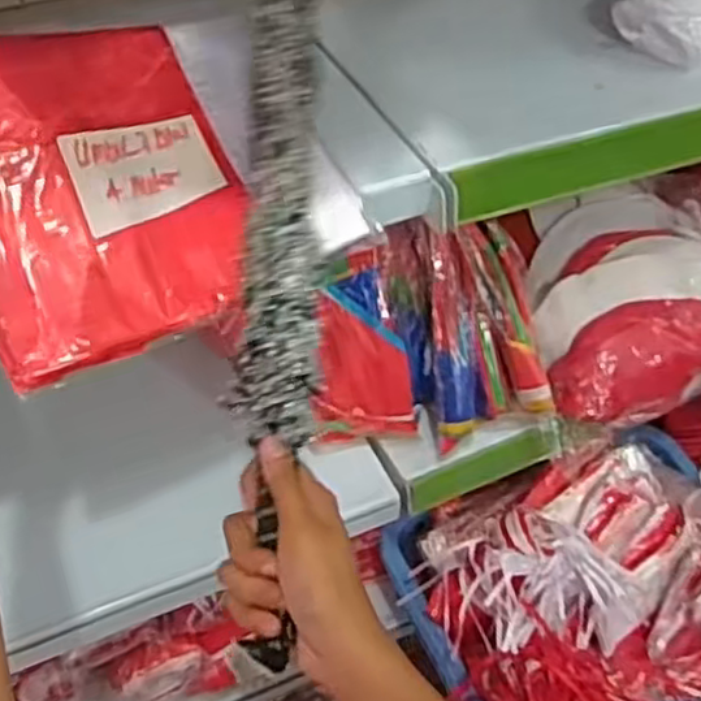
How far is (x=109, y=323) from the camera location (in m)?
0.493

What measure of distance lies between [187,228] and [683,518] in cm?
68.4

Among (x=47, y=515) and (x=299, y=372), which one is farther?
(x=47, y=515)

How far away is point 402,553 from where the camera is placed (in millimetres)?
1024

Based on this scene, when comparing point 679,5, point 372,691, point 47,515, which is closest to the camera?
point 372,691

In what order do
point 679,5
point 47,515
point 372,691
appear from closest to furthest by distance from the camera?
point 372,691 → point 679,5 → point 47,515

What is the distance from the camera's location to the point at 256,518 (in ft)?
1.610

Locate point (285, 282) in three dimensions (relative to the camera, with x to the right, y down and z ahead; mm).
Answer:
(-37, -38, 499)

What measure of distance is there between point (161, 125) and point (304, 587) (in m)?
0.287

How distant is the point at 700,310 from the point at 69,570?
0.618m

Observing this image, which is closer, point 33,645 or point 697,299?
point 33,645

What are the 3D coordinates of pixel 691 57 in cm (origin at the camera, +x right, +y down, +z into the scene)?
(26.2, -22.5, 69.8)

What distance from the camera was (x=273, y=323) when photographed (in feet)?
1.626

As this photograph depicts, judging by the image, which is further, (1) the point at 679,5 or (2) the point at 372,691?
(1) the point at 679,5

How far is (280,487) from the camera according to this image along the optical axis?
0.475 metres

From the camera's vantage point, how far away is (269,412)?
48.6 centimetres

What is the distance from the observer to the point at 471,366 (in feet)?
2.706

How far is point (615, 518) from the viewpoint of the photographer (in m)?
0.948

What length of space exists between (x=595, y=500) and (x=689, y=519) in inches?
4.10

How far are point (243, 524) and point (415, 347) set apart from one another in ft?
1.247

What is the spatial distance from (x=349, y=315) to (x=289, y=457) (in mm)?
323

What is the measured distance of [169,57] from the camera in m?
0.555

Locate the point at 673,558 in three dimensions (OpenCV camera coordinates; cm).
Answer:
(33.1, 21.4, 92.4)
